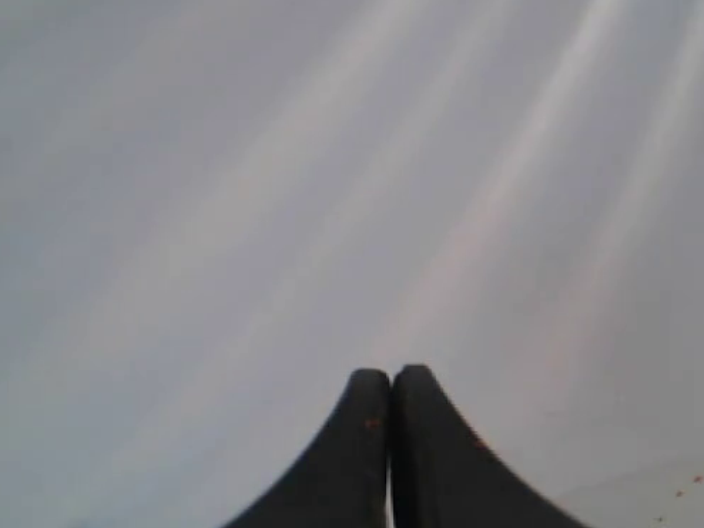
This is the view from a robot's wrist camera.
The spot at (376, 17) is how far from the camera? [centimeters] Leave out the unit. 58
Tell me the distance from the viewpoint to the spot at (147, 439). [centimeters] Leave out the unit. 69
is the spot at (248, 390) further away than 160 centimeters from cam no
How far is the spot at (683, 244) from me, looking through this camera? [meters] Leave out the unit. 0.64
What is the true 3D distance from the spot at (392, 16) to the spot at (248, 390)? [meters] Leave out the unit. 0.37
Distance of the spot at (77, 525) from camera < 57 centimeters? no
